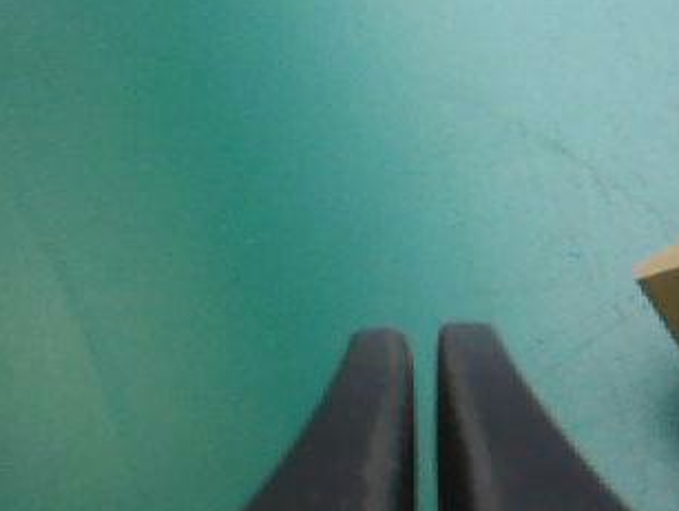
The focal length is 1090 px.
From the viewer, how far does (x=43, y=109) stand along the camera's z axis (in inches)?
21.70

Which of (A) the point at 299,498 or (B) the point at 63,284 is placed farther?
(B) the point at 63,284

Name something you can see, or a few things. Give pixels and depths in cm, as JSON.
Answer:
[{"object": "teal-green cover", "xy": [268, 87], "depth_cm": 52.0}]

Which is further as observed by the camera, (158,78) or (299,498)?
(158,78)

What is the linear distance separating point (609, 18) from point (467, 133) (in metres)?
0.09

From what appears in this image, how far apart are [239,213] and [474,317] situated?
12.0 centimetres

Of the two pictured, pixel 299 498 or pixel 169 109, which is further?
pixel 169 109

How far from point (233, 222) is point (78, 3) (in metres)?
0.17

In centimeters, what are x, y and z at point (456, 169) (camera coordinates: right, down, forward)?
(5.1, -3.8, 47.6)

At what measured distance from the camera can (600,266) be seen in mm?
442

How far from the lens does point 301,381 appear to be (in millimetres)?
459

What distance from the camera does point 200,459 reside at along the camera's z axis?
459 millimetres

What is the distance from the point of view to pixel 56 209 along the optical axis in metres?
0.53

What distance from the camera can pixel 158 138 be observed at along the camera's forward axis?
0.53m

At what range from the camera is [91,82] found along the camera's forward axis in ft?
1.80

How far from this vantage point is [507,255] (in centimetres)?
45.4

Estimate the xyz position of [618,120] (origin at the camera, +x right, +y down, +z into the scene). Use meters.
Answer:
(0.120, -0.058, 0.464)

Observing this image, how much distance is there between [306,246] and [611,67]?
0.16m
